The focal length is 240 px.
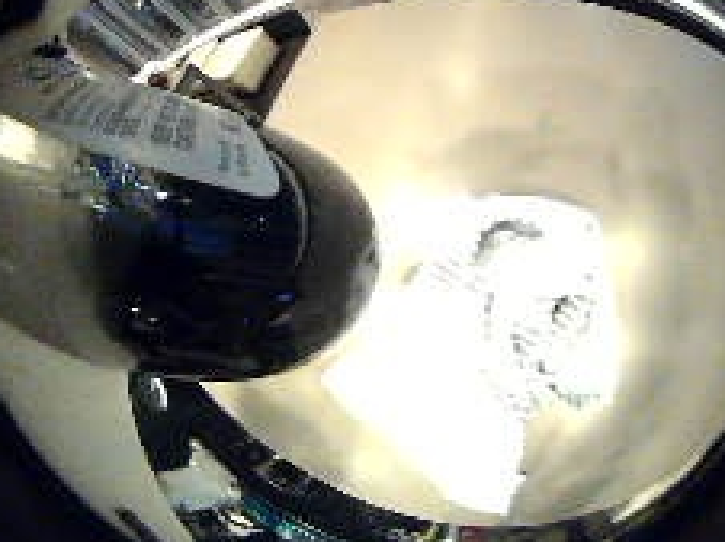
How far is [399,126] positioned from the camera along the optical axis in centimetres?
30.1

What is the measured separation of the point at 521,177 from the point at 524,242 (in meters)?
0.13

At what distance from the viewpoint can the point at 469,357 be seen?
0.840ft

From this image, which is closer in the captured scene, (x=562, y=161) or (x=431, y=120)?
(x=562, y=161)

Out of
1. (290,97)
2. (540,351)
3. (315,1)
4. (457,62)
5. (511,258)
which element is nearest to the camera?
(511,258)

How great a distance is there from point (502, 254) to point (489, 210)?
0.05 meters

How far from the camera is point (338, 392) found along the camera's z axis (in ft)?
1.05

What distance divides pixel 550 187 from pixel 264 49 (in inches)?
75.79

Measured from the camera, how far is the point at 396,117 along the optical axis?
11.91 inches

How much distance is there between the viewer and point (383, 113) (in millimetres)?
311

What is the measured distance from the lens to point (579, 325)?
18.7 centimetres

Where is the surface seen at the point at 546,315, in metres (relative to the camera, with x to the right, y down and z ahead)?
(0.171, 0.057, 0.201)

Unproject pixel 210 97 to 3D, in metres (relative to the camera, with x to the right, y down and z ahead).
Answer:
(-1.355, -1.309, 1.470)

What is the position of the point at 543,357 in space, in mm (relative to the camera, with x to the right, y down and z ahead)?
(176, 104, 213)

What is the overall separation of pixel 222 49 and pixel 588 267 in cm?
226.0

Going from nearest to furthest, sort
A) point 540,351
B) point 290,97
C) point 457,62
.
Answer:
point 540,351
point 457,62
point 290,97

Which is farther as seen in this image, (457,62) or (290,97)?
(290,97)

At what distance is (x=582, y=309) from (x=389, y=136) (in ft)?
1.05

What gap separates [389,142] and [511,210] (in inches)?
8.23

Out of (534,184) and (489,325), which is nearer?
(489,325)

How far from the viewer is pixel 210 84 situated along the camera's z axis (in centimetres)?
87.9

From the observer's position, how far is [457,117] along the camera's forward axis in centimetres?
26.8

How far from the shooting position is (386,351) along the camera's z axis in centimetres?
30.3
